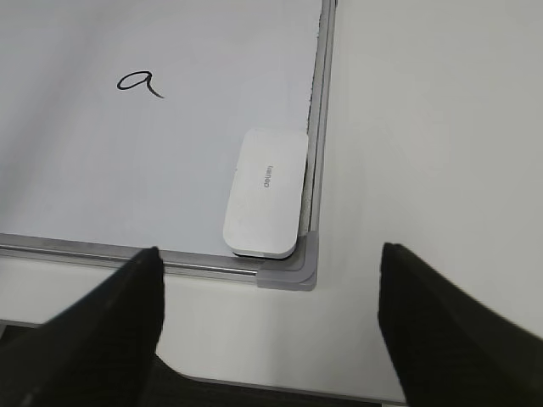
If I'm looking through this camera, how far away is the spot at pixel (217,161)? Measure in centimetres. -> 42.1cm
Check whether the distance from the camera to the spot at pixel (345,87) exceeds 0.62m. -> no
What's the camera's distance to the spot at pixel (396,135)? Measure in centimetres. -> 43.4cm
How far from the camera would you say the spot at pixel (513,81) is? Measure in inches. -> 18.5in
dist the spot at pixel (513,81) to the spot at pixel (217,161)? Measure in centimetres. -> 34.1cm
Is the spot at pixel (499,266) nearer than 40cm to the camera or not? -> yes
